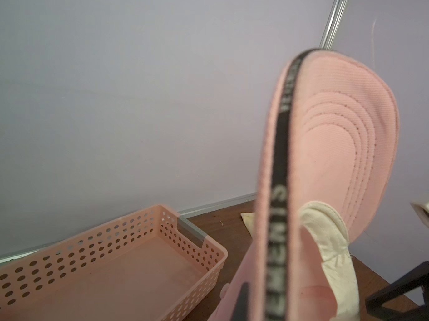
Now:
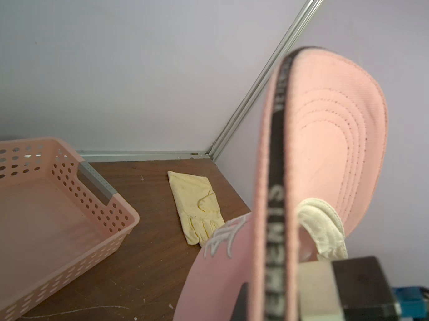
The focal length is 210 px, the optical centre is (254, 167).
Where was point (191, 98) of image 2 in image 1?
[246, 145]
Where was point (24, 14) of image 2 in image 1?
[135, 123]
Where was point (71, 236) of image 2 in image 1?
[180, 279]
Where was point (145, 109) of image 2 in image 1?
[214, 165]
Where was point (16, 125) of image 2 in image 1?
[135, 200]
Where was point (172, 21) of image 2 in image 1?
[221, 91]
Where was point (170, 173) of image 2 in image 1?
[243, 214]
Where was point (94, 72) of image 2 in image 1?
[176, 147]
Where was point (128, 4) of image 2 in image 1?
[190, 92]
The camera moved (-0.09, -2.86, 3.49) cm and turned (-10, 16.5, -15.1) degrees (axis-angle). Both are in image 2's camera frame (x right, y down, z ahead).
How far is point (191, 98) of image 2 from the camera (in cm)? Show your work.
Same point in image 1: (246, 145)
Lens distortion: small, but non-square pixels can throw off triangulation
Depth ~ 57.4 cm
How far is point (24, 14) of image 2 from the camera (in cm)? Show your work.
Same point in image 1: (135, 123)
Lens distortion: small, but non-square pixels can throw off triangulation
Depth ~ 28.2 cm
